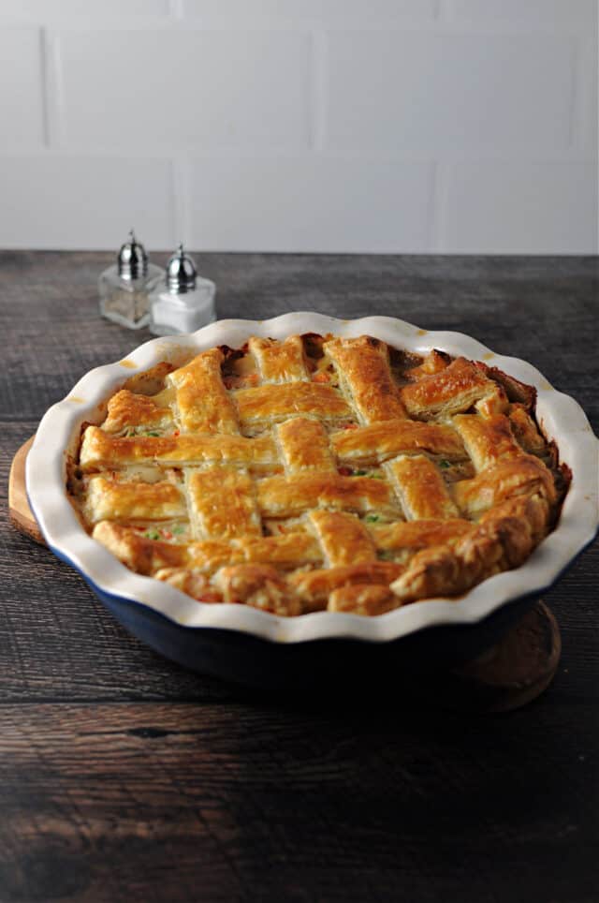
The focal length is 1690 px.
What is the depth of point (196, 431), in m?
0.829
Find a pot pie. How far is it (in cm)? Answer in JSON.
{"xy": [318, 476], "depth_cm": 79.3}
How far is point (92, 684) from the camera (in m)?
0.787
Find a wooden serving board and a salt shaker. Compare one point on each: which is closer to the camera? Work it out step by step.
Wooden serving board: at (446, 690), depth: about 76.8 cm
Salt shaker: at (129, 286), depth: about 115.1 cm
Comparison: 76.8 < 115.1
Closer: wooden serving board
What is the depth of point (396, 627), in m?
0.704
